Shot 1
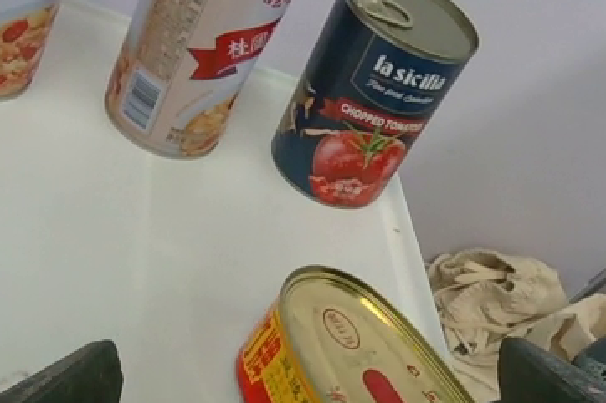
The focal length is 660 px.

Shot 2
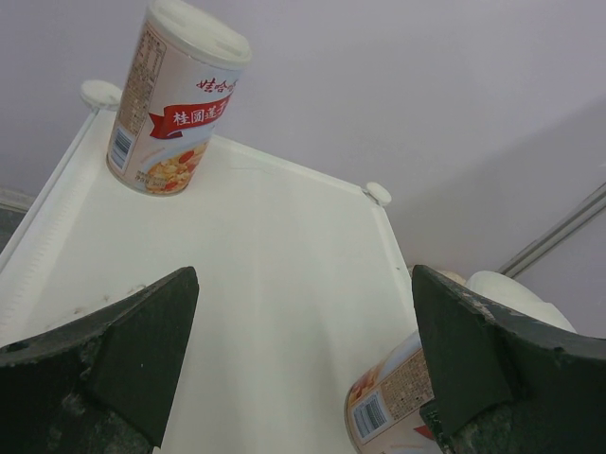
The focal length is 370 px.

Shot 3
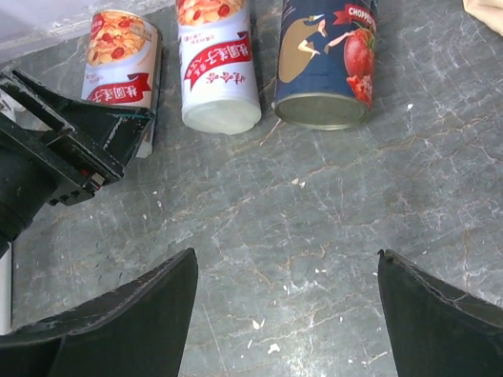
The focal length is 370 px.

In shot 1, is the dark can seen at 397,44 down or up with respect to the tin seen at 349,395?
Up.
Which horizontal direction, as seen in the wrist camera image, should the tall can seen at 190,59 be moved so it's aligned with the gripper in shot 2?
Right.
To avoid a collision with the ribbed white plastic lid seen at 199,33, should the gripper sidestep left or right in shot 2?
Right.
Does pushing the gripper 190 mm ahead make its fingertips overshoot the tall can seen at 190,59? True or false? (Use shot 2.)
True.
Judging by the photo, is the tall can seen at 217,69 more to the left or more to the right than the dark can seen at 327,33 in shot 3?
Left.
